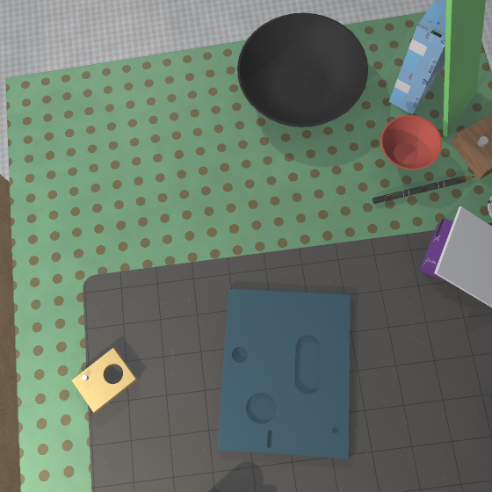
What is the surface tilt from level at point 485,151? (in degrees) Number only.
1
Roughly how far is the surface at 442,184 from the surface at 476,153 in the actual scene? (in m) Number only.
0.060
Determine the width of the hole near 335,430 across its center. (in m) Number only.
0.008
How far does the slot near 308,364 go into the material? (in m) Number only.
0.006
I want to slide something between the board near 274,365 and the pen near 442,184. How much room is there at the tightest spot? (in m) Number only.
0.135
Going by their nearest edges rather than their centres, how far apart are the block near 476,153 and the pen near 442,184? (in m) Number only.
0.004
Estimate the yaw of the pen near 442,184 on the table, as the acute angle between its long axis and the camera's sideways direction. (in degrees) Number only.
13
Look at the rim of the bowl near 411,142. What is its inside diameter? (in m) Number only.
0.078
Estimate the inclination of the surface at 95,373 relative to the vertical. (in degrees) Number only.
90
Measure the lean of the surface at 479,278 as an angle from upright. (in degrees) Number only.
65
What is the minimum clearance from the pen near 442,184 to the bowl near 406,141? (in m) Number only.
0.028
